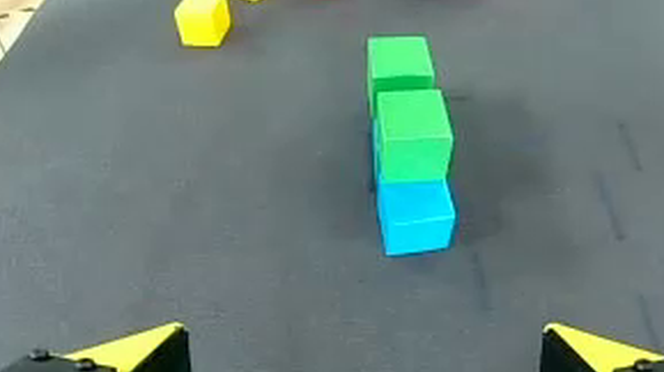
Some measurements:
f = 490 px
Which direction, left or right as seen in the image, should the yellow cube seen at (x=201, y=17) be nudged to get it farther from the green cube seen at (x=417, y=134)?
left

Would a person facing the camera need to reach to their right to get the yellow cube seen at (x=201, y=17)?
yes

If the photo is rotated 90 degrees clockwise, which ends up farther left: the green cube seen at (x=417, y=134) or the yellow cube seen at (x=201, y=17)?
the green cube

